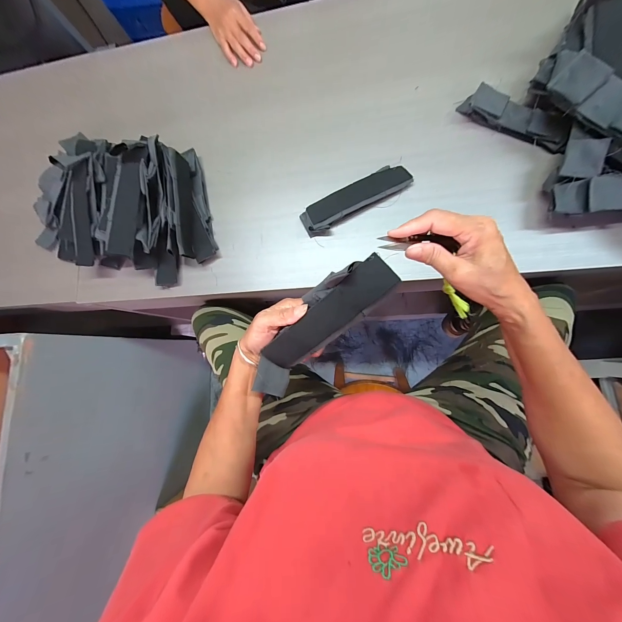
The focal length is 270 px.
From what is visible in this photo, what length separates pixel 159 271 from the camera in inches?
19.75

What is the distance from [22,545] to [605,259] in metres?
1.176

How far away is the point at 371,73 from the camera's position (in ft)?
1.694

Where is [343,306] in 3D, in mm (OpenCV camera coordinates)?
(34, -5, 282)

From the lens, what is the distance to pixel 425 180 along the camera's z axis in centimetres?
47.9

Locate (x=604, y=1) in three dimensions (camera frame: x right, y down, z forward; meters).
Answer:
(0.404, -0.425, 0.367)

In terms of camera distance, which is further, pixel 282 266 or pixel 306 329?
pixel 282 266

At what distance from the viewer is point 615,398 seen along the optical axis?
86.4cm

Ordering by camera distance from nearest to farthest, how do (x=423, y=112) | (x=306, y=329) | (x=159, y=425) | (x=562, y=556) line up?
1. (x=562, y=556)
2. (x=306, y=329)
3. (x=423, y=112)
4. (x=159, y=425)

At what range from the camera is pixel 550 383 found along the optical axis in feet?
0.834

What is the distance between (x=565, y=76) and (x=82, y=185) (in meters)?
0.760

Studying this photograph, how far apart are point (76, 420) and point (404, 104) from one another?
39.32 inches

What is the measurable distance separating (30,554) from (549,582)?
2.925ft

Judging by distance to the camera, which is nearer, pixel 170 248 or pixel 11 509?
pixel 170 248

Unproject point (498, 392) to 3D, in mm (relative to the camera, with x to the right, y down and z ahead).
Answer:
(296, 129, 420)

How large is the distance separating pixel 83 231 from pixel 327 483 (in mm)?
581

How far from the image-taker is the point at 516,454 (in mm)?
398

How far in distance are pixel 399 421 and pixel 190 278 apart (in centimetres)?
43.1

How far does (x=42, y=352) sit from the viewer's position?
0.596m

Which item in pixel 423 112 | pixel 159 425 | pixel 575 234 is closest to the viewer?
pixel 575 234

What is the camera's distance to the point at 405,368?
1114 mm

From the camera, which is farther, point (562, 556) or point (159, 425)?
point (159, 425)

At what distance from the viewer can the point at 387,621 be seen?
0.149 meters
